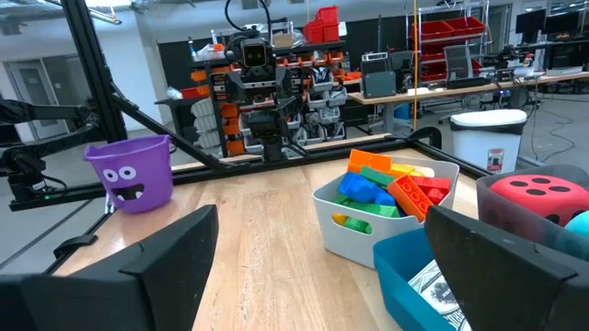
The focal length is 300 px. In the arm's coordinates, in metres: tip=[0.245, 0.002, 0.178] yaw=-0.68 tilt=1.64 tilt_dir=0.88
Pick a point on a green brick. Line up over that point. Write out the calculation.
Green brick: pixel (373, 175)
Spot straight below the gripper: below the picture
Offset right in the picture ≈ 0.081 m
Offset up in the picture ≈ 0.288 m
Picture right, in the arm's axes = (cos(yaw), sin(yaw)) = (cos(-0.68), sin(-0.68)) = (0.778, -0.629)
Picture up, in the arm's axes = (-sin(yaw), cos(yaw)) = (0.629, 0.778)
Move = offset right × picture right + offset up × picture up = 0.081 × (0.778, -0.629) + 0.288 × (0.629, 0.778) = (0.244, 0.173) m
New position = tip + move = (0.245, 0.002) + (0.244, 0.173) = (0.489, 0.175) m
Length of the move = √(0.244² + 0.173²) = 0.299 m
Lined up before moving (within 0.02 m)? 0.299 ≥ 0.02, so no
